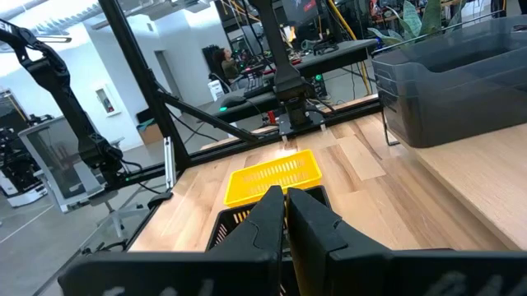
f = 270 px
Query: Which way to the dark grey basket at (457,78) from the tool tip, left or right? Tell me briefly.
Result: The dark grey basket lies to the gripper's right.
Query: In the eye-in-hand camera, how far vertically is the dark grey basket from the gripper's approach line? Answer in centimetres. Answer in a sentence.
Result: For the arm to point straight at the dark grey basket, its up/down shift in the gripper's own frame is 2.1 centimetres up.
Query: How far does the hand have to reach forward to get level with the dark grey basket? Answer in centimetres. Answer in a sentence.
Result: The axial distance from the jaws to the dark grey basket is 26.0 centimetres.
